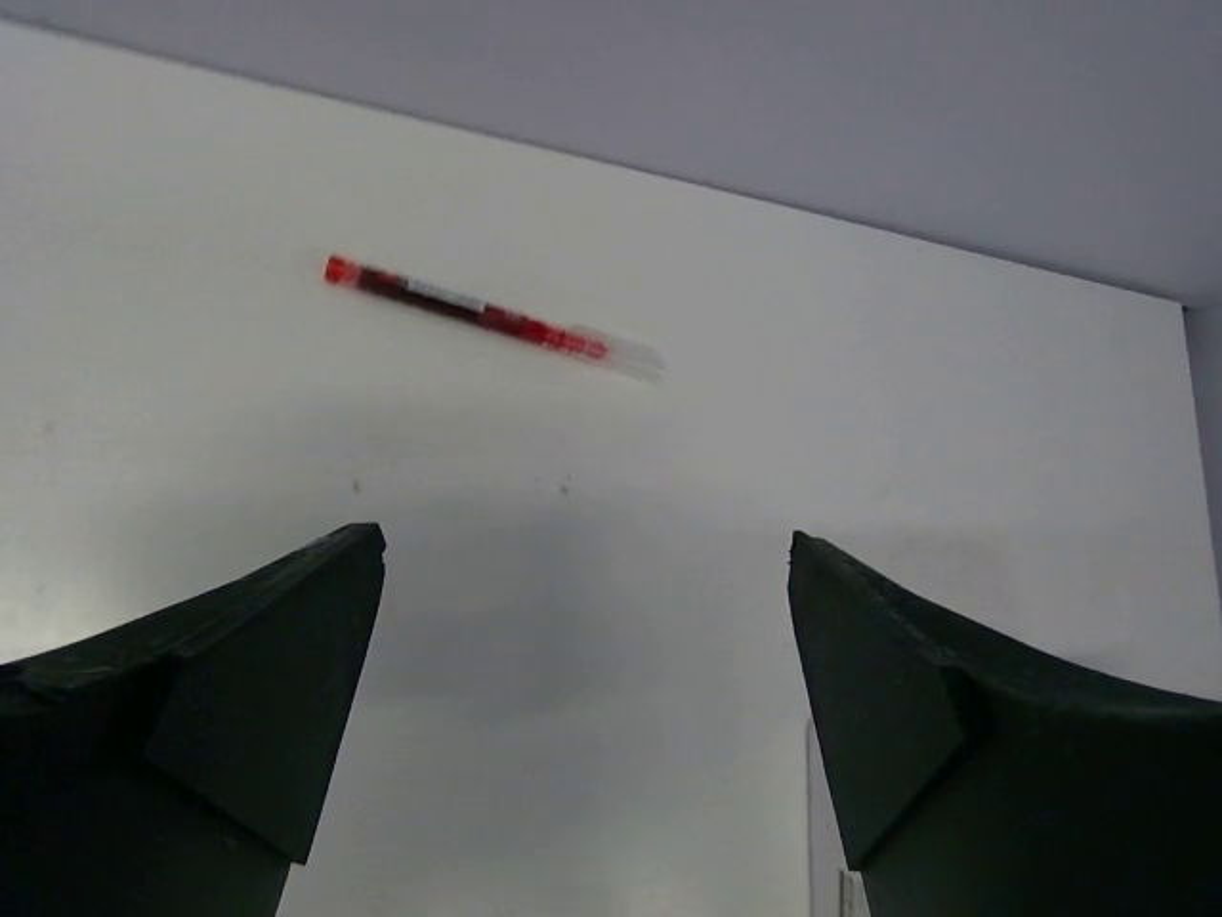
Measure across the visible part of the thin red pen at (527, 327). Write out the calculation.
Real span ≈ 14.3 cm
Endpoints: (324, 265), (664, 369)
Span in the image = sqrt((664 - 324)^2 + (369 - 265)^2) = 356 px
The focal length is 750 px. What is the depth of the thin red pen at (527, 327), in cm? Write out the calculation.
Depth = focal length * real span / span in the image = 750 * 14.3 / 356 = 30.1 cm
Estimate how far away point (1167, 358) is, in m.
0.54
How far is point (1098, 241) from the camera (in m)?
0.45
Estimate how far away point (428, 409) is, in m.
0.28
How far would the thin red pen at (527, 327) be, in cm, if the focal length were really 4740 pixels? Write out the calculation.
Depth = focal length * real span / span in the image = 4740 * 14.3 / 356 = 190.4 cm
